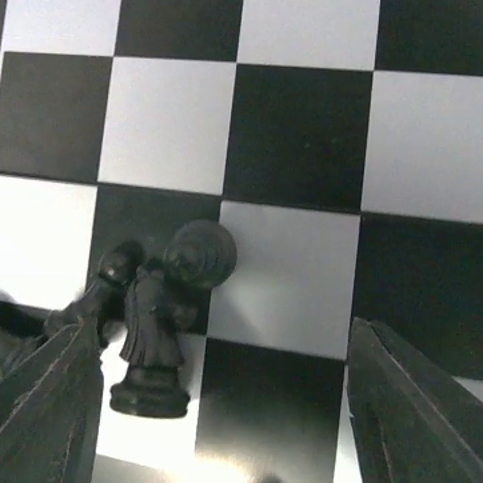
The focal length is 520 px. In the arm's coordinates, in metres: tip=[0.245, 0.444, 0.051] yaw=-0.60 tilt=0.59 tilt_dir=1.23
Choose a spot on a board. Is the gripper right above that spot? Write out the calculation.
Board: pixel (346, 70)
Spot straight below the gripper: (241, 325)
Error right in the image: about 0.025 m
Error up in the image: about 0.057 m
Image right, in the arm's axes = (cos(yaw), sin(yaw)) = (cos(-0.60), sin(-0.60)) = (0.825, -0.565)
Image up, in the arm's axes = (-sin(yaw), cos(yaw)) = (0.565, 0.825)
Move = error right * image right + error up * image up = 0.025 * (0.825, -0.565) + 0.057 * (0.565, 0.825) = (0.053, 0.033) m
New position = tip + move = (0.245, 0.444) + (0.053, 0.033) = (0.298, 0.477) m
Length of the move = sqrt(0.053^2 + 0.033^2) = 0.062 m
Lined up (within 0.02 m)? 0.062 >= 0.02, so no
